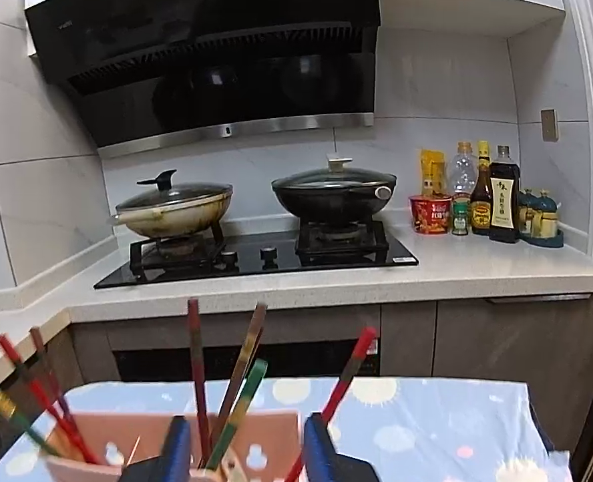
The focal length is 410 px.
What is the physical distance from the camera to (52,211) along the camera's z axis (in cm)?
99.9

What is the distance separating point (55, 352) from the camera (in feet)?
2.450

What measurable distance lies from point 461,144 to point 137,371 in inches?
44.64

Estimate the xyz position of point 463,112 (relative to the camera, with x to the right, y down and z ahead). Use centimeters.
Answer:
(56.0, -45.1, 127.4)

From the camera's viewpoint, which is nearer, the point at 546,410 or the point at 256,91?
the point at 546,410

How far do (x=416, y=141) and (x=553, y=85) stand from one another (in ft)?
1.654

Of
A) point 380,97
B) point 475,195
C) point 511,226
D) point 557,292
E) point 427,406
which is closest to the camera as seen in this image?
point 427,406

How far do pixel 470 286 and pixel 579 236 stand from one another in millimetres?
479

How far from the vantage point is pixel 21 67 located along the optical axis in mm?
863

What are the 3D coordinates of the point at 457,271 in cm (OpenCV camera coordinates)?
(33.8, 5.1, 82.6)

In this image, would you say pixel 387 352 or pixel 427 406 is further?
pixel 387 352

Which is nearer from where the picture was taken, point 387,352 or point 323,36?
point 387,352

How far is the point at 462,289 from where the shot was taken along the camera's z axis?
78.2 cm

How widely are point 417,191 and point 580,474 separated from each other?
1059 mm

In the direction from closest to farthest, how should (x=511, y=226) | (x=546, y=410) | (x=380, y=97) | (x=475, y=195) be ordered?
(x=546, y=410) < (x=511, y=226) < (x=475, y=195) < (x=380, y=97)

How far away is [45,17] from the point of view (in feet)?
2.745

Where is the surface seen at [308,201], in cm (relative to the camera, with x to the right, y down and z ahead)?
(2.9, -9.6, 99.3)

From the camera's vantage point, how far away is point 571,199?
3.246 feet

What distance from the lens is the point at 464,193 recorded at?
1.221 meters

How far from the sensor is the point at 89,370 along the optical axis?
2.777 feet

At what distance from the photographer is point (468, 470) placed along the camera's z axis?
1.190ft

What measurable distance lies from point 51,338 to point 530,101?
1502 mm

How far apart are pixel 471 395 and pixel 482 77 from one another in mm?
1160
